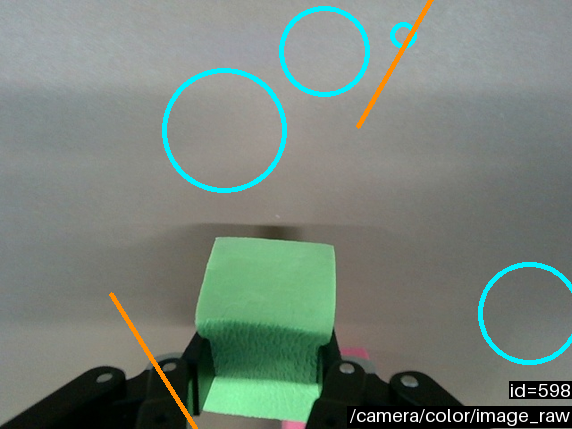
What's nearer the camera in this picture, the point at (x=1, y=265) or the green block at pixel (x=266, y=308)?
green block at pixel (x=266, y=308)

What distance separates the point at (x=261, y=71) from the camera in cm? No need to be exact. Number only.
18

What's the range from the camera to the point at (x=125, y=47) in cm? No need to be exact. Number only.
17

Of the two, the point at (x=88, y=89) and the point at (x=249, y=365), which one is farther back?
point at (x=88, y=89)

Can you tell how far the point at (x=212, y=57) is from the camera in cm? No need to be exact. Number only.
17

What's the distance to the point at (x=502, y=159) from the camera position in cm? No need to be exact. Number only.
20

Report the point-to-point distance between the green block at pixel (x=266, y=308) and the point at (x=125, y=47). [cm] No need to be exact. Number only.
14

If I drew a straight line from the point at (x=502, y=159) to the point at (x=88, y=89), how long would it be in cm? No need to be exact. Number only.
23

